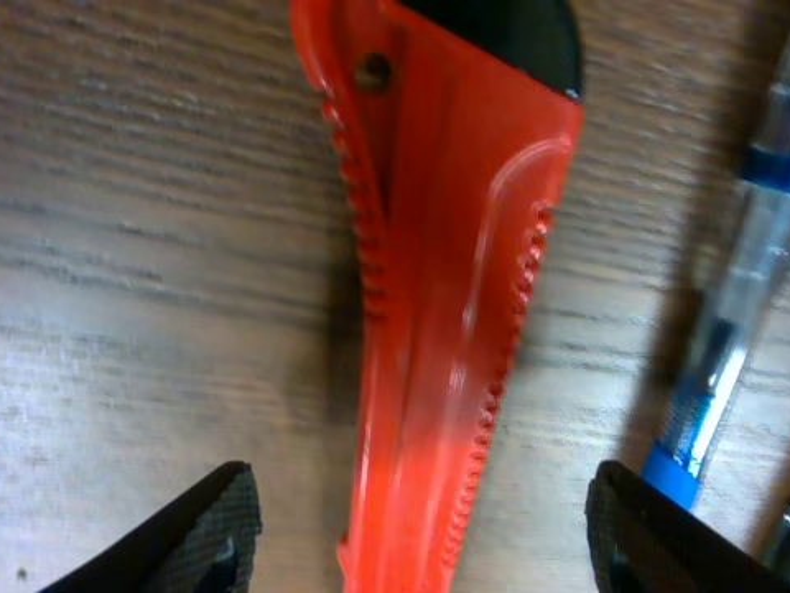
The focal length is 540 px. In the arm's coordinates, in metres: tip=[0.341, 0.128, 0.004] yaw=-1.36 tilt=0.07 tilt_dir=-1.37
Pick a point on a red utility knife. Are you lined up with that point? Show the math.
Red utility knife: at (445, 74)
Where the gripper would land: (422, 476)
Offset right in the image: about 0.002 m
Offset up in the image: about 0.068 m
Image right, in the arm's axes = (cos(yaw), sin(yaw)) = (cos(-1.36), sin(-1.36)) = (0.209, -0.978)
Image up, in the arm's axes = (-sin(yaw), cos(yaw)) = (0.978, 0.209)
Move = offset right * image right + offset up * image up = 0.002 * (0.209, -0.978) + 0.068 * (0.978, 0.209) = (0.067, 0.012) m
Target = tip + move = (0.341, 0.128) + (0.067, 0.012) = (0.408, 0.140) m
Distance to move = sqrt(0.067^2 + 0.012^2) = 0.068 m
Lined up (within 0.02 m)? 0.068 >= 0.02, so no
